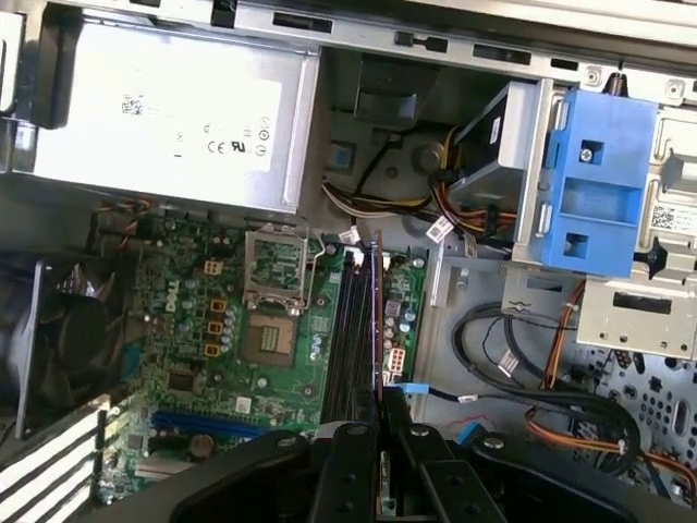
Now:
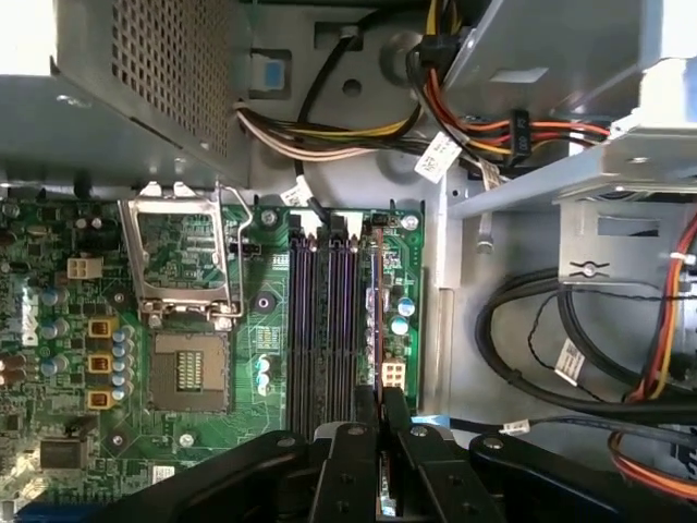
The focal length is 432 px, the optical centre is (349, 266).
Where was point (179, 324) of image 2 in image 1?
[266, 309]
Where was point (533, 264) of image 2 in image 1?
[489, 298]
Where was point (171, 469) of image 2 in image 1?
[249, 400]
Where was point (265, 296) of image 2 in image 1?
[322, 298]
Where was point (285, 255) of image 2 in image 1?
[338, 274]
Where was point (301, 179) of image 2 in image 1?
[354, 227]
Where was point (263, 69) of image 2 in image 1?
[336, 153]
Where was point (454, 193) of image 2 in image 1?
[448, 247]
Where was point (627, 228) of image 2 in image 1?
[544, 285]
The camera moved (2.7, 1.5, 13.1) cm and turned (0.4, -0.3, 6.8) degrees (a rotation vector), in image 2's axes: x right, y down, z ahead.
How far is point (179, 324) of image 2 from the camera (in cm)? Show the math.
Match in image 1: (266, 309)
Lens distortion: small
Without the rotation = (266, 309) rotated by (-0.4, 0.3, -6.8) degrees = (274, 321)
Disparity in x = 274 - 179 = 95 px
Pixels from centre = 274 - 349 = -75 px
Depth = (focal length × move right - pixels from centre × move ahead) / disparity = (432 × 2.7 - (-75) × 13.1) / 95 = (1166.4 - (-982.5)) / 95 = 2148.9 / 95 = 22.6 cm
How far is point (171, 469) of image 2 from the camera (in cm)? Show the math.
Match in image 1: (249, 400)
Lens distortion: small
Without the rotation = (249, 400) rotated by (-0.4, 0.3, -6.8) degrees = (268, 414)
Disparity in x = 268 - 171 = 97 px
Pixels from centre = 268 - 349 = -81 px
Depth = (focal length × move right - pixels from centre × move ahead) / disparity = (432 × 2.7 - (-81) × 13.1) / 97 = (1166.4 - (-1061.1)) / 97 = 2227.5 / 97 = 23.0 cm
